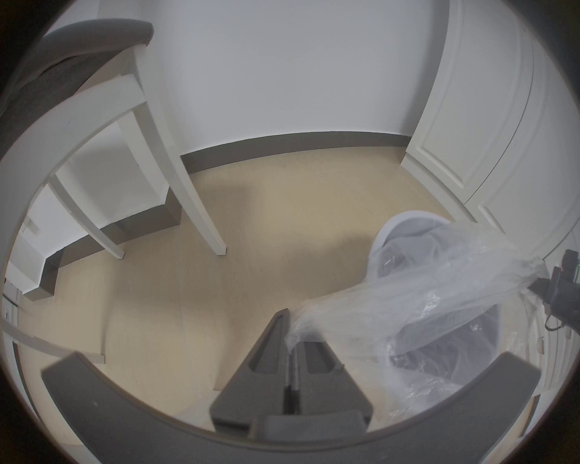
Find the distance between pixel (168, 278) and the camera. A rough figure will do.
34 centimetres
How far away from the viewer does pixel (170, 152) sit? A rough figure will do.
16 centimetres
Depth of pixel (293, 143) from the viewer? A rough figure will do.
66 centimetres
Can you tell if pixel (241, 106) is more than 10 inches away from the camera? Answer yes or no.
yes
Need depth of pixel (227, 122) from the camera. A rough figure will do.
49 centimetres
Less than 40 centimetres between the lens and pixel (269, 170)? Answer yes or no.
no
